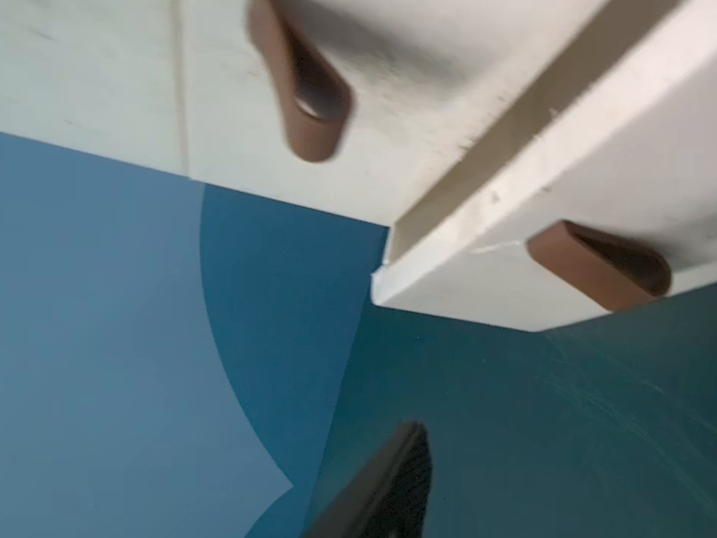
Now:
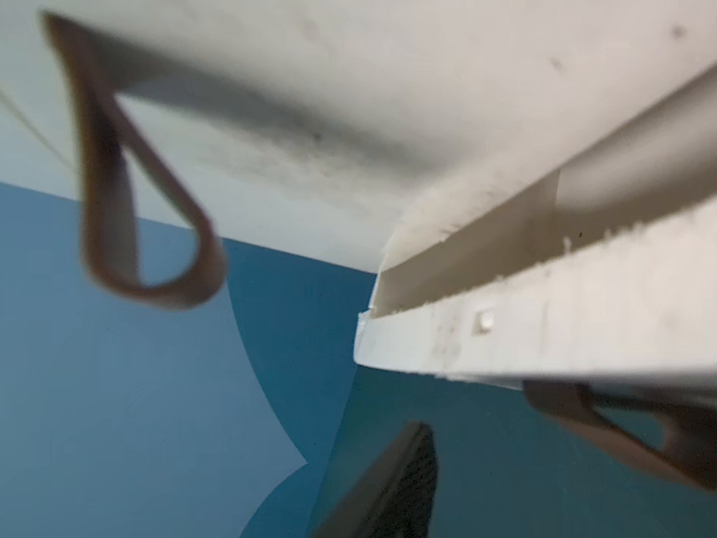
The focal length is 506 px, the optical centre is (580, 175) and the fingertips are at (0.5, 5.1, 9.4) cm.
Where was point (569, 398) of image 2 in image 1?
[558, 232]
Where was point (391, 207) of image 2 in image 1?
[426, 125]
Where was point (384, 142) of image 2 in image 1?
[436, 58]
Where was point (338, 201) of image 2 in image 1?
[387, 127]
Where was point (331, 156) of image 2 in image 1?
[396, 76]
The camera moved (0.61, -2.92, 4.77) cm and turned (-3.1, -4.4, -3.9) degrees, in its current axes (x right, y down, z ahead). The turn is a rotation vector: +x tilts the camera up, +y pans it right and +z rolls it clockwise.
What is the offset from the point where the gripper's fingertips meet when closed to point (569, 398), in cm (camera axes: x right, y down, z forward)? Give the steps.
Match in image 1: (558, 232)
Lens distortion: small
Corrected for the turn = (558, 232) rotated by (3.1, 4.4, 3.9) degrees = (594, 204)
Disparity in y = 204 - 398 = -194 px
Pixels from centre = 204 - 175 = 29 px
Depth = (focal length * move down - pixels from centre * move ahead) / disparity = (506 * (-2.92) - 29 * 4.77) / (-194) = (-1477.52 - 138.33) / (-194) = -1615.85 / (-194) = 8.3 cm
Right of the camera ~ -0.2 cm
Down from the camera ~ 3.4 cm
Offset = (right, down, depth) - fingertips = (-0.2, 3.4, 8.3) - (0.5, 5.1, 9.4) = (-0.7, -1.7, -1.1) cm
Would closing now pinch that exact spot? no
